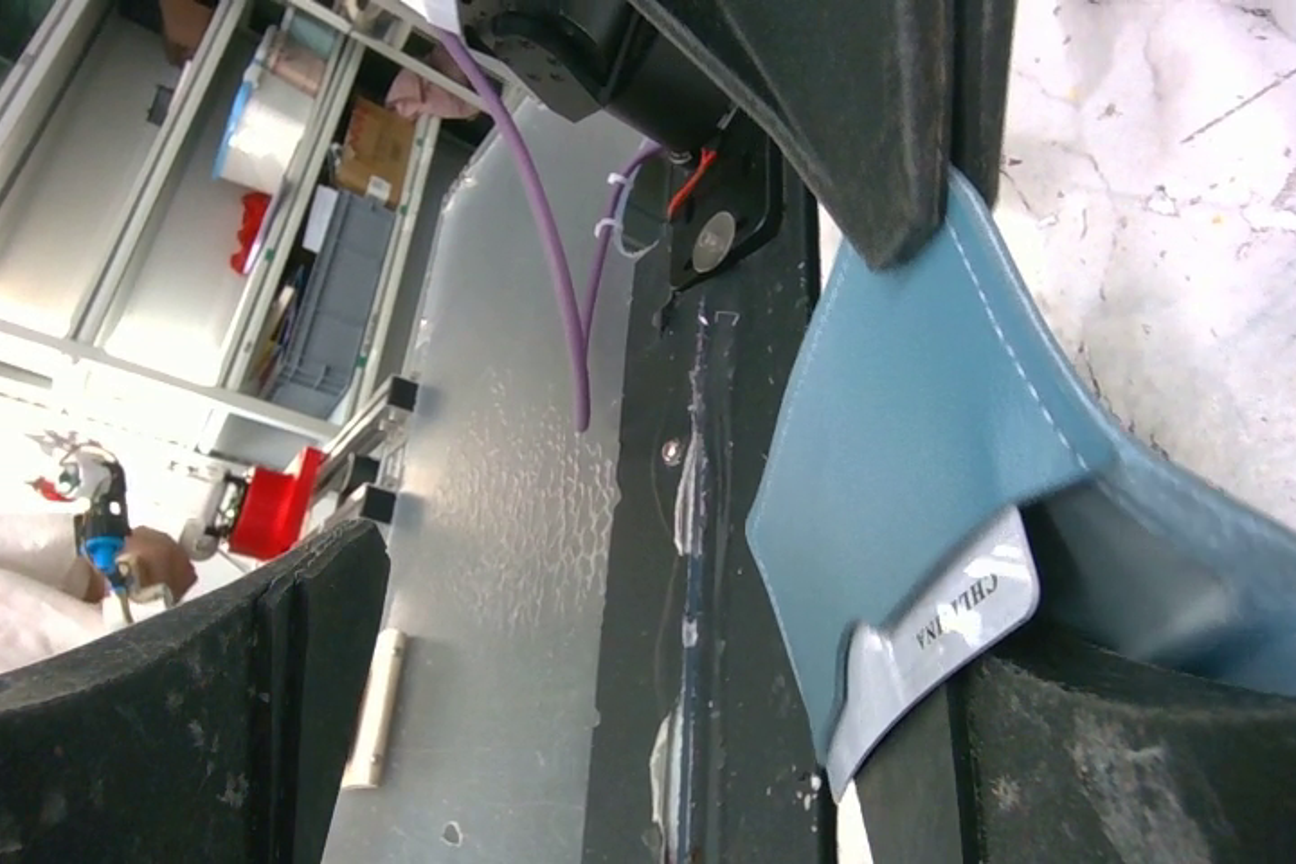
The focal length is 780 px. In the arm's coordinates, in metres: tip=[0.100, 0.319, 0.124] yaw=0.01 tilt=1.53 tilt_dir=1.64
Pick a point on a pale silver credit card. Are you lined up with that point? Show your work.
Pale silver credit card: at (936, 629)
Where the gripper would land if lowered straight down: (959, 657)
Offset right in the picture ≈ 0.062 m (measured parallel to the ground, though from here the point appears left of the landing spot)
Offset up in the picture ≈ -0.037 m (measured parallel to the ground, though from here the point appears above the landing spot)
Picture right, in the arm's axes = (cos(yaw), sin(yaw)) = (cos(0.01), sin(0.01)) = (1.000, 0.010)
Picture up, in the arm's axes = (-sin(yaw), cos(yaw)) = (-0.010, 1.000)
Move = offset right × picture right + offset up × picture up = 0.062 × (1.000, 0.010) + (-0.037) × (-0.010, 1.000) = (0.062, -0.036) m
Goal = tip + move = (0.100, 0.319) + (0.062, -0.036) = (0.162, 0.283) m
Distance to move = √(0.062² + (-0.036)²) = 0.072 m
Lined up (within 0.02 m)? 0.072 ≥ 0.02, so no
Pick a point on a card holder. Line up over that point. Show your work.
Card holder: at (933, 396)
Where the gripper would land if lowered straight down: (959, 657)
Offset right in the picture ≈ 0.072 m (measured parallel to the ground, though from here the point appears left of the landing spot)
Offset up in the picture ≈ -0.011 m (measured parallel to the ground, though from here the point appears above the landing spot)
Picture right, in the arm's axes = (cos(yaw), sin(yaw)) = (cos(0.01), sin(0.01)) = (1.000, 0.010)
Picture up, in the arm's axes = (-sin(yaw), cos(yaw)) = (-0.010, 1.000)
Move = offset right × picture right + offset up × picture up = 0.072 × (1.000, 0.010) + (-0.011) × (-0.010, 1.000) = (0.072, -0.010) m
Goal = tip + move = (0.100, 0.319) + (0.072, -0.010) = (0.172, 0.309) m
Distance to move = √(0.072² + (-0.010)²) = 0.073 m
Lined up to begin with (within 0.02 m)? 0.073 ≥ 0.02, so no
